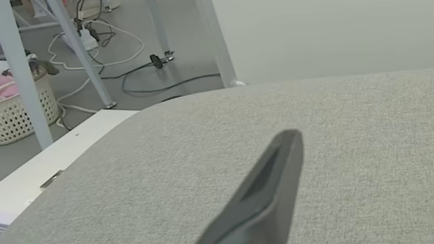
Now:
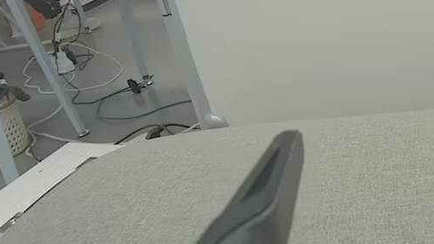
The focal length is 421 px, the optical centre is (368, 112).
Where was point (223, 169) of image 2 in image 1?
[256, 115]
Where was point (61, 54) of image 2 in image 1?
[85, 32]
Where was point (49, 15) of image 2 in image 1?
out of view
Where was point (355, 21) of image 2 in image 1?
out of view
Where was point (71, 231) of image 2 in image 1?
[124, 167]
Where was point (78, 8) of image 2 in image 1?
out of view
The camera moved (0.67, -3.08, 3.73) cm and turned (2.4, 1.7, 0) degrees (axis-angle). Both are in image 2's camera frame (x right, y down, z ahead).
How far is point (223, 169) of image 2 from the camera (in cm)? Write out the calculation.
Match in image 1: (256, 115)
Lens distortion: small
Corrected for the turn = (256, 115) rotated by (-2.4, -1.7, 0) degrees = (242, 133)
Disparity in y = 133 − 169 = -36 px
Pixels from centre = 133 − 112 = 21 px
Depth = (focal length × move down − pixels from centre × move ahead) / disparity = (421 × (-3.08) − 21 × 3.73) / (-36) = (-1296.68 − 78.33) / (-36) = -1375.01 / (-36) = 38.2 cm
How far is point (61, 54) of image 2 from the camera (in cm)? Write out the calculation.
Match in image 1: (85, 32)
Lens distortion: too large to triangulate
Depth by eye ≈ 179.4 cm
